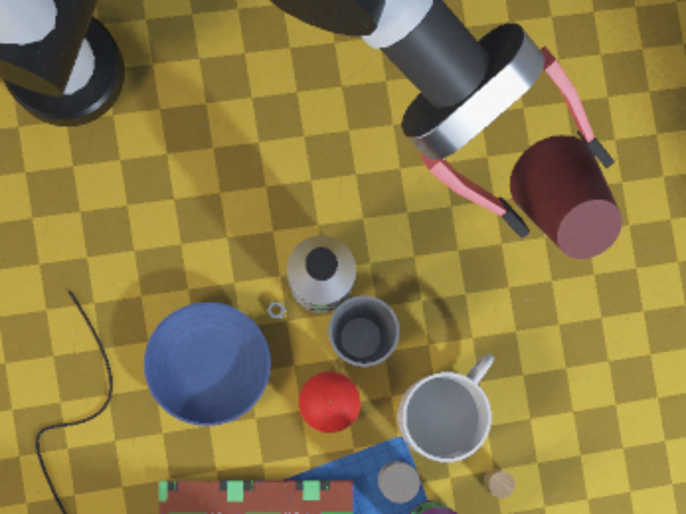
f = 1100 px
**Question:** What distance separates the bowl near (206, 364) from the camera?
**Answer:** Around 115.5 centimeters.

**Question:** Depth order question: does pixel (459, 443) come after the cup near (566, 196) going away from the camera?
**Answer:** Yes.

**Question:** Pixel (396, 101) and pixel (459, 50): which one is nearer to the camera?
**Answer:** Pixel (459, 50).

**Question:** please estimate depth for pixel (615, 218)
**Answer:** Around 93.9 centimeters.

